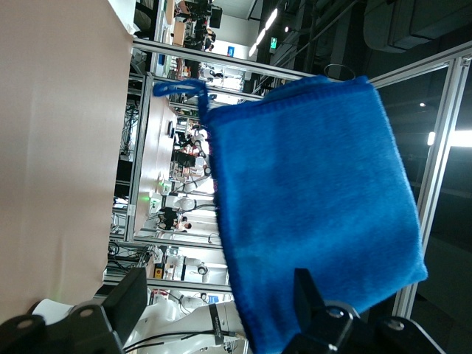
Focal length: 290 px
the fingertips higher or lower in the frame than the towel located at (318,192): lower
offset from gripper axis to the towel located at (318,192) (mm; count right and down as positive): [55, -56]
